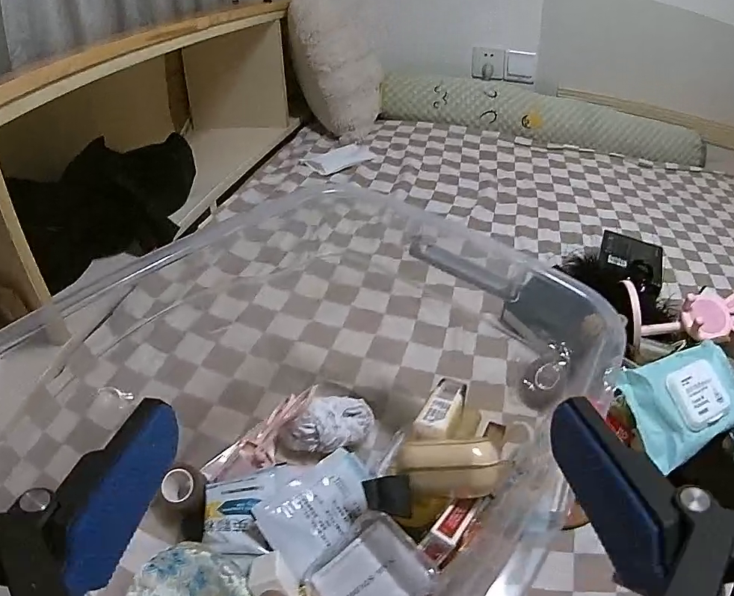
distance camera to the point at [498, 87]:
40.2 inches
depth to the point at [93, 65]:
15.1 inches
the point at [499, 235] depth:
27.4 inches
nearer the camera, the point at [154, 151] or the point at [638, 83]:
The point at [154, 151]
point-to-point distance the point at [498, 87]–the point at [93, 65]:
36.7 inches
camera range to the point at [648, 510]:
2.6 inches
distance camera to the point at [507, 266]:
12.5 inches
